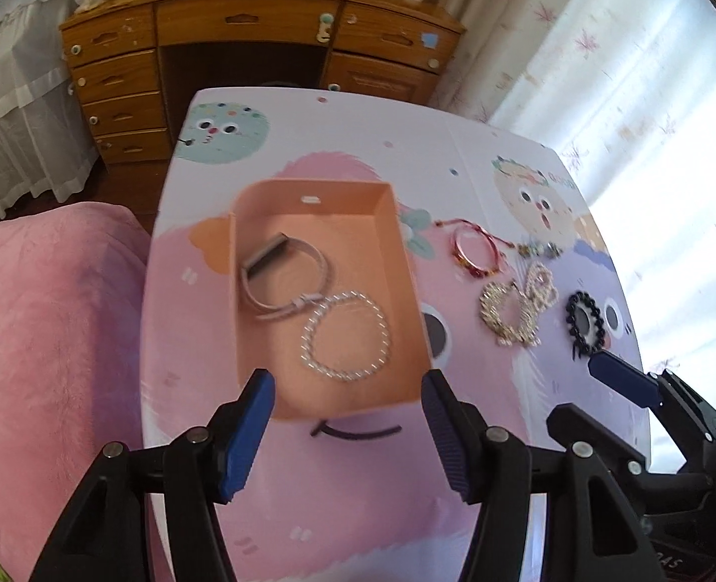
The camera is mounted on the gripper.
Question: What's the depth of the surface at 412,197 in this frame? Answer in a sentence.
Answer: The surface at 412,197 sits about 32.3 cm away.

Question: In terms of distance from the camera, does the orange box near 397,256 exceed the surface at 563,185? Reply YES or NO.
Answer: NO

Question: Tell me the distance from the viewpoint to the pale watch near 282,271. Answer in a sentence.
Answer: It's 24.7 cm away.

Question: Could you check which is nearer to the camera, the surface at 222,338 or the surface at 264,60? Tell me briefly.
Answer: Looks like the surface at 222,338.

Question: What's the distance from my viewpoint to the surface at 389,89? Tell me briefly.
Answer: Looks like 79.9 cm.

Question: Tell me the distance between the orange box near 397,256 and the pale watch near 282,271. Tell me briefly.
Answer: About 9.4 cm.

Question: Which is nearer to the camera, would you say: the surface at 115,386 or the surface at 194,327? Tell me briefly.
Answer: the surface at 194,327

